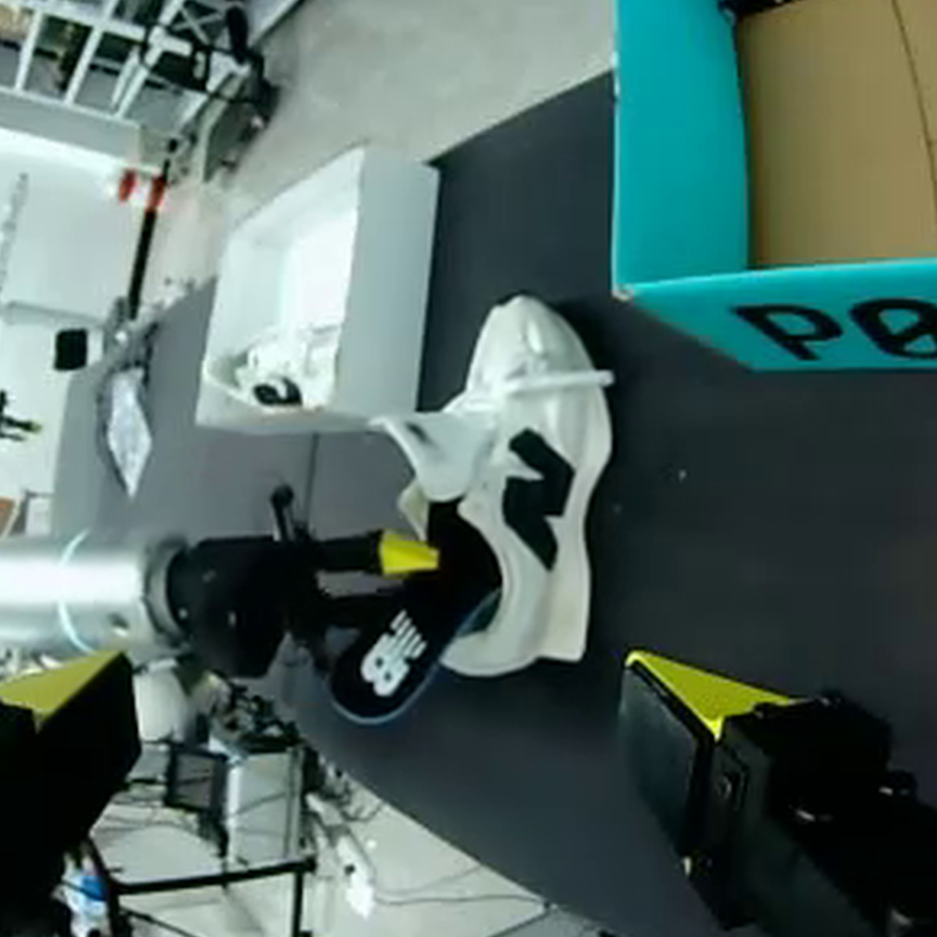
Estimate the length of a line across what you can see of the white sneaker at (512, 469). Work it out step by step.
True size ≈ 25.1 cm
Endpoints: (477, 342), (566, 658)
Apparent size = √((566 - 477)² + (658 - 342)²) = 328 px
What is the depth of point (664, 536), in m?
0.435
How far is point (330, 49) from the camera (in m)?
3.018
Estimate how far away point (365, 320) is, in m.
0.658
